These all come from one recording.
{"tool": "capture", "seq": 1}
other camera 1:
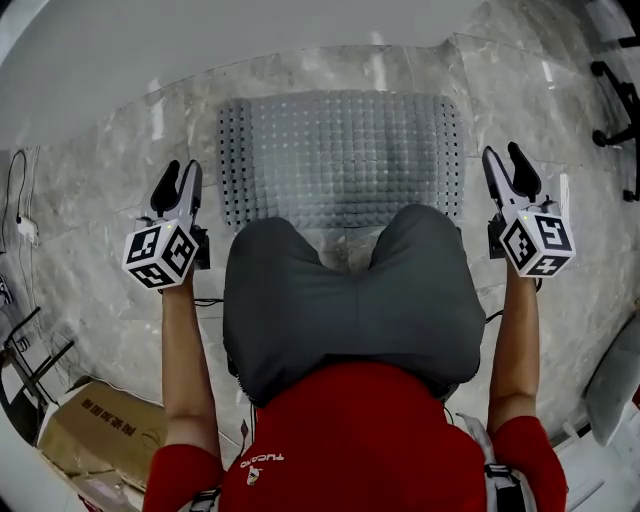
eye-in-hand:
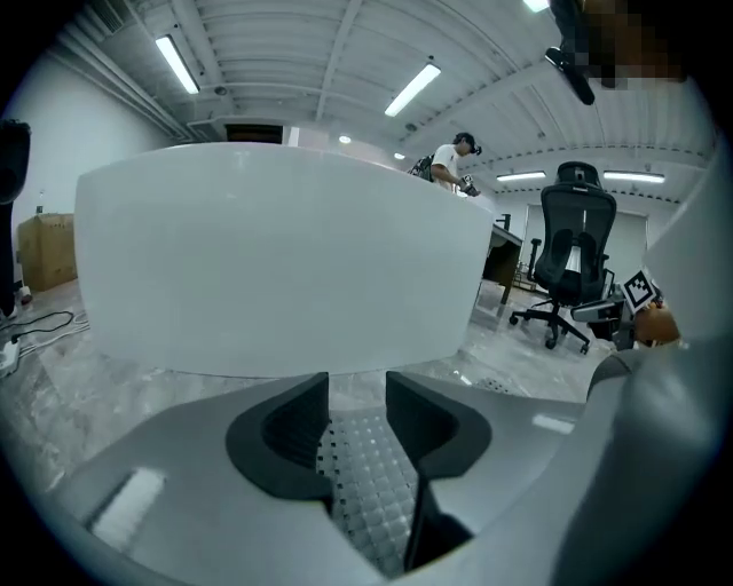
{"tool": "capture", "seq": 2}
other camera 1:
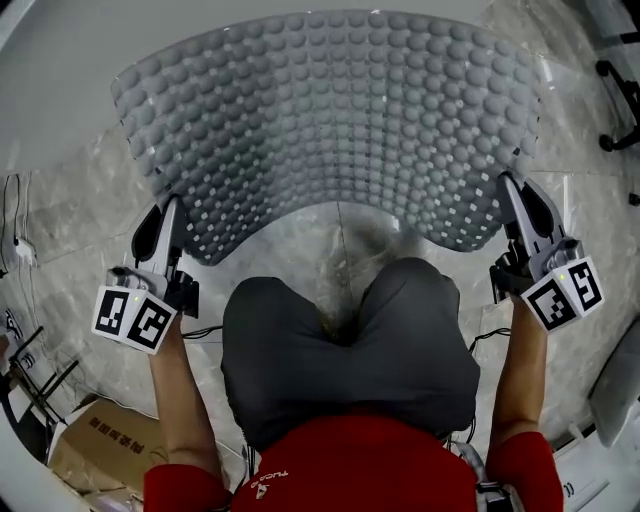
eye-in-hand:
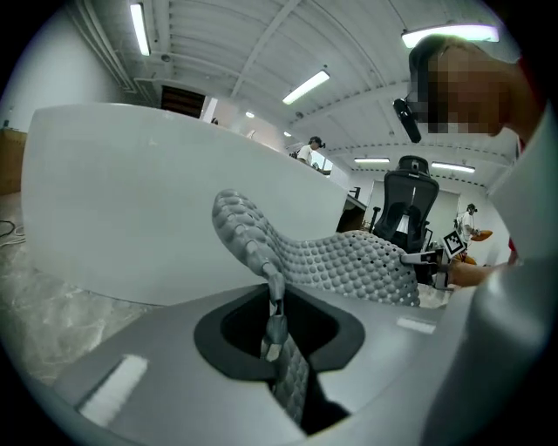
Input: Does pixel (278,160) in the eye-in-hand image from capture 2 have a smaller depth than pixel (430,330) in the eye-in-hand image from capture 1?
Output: Yes
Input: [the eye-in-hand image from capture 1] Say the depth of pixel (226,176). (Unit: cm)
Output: 26.0 cm
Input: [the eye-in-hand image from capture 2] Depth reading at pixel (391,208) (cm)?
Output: 104.6 cm
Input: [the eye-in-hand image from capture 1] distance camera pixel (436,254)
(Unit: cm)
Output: 47.5 cm
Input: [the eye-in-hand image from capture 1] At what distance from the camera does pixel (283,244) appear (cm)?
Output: 34.3 cm
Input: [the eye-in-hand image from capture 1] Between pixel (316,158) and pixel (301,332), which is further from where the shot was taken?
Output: Pixel (301,332)
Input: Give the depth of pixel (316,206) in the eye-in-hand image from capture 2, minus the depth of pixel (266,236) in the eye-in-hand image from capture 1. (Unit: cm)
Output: 20.5 cm
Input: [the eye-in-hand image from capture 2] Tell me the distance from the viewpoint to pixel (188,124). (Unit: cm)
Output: 25.2 cm
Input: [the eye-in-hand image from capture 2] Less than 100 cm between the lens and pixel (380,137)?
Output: No
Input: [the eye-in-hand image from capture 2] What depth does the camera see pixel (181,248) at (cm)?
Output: 32.7 cm
